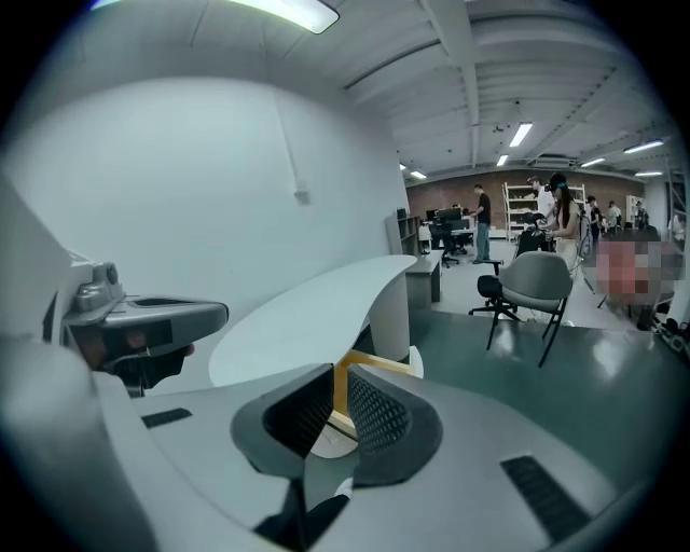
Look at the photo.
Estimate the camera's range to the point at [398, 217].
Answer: 6.0 ft
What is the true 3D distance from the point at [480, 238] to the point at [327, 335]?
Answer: 14.3 ft
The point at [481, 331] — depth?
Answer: 3.8 ft
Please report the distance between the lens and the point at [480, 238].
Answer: 10.1 ft
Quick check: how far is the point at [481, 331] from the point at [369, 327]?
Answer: 3.4 ft
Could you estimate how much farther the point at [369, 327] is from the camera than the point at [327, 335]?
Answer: 3.6 ft
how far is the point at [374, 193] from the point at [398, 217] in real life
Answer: 1.6 ft
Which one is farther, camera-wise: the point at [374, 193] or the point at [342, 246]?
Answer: the point at [374, 193]
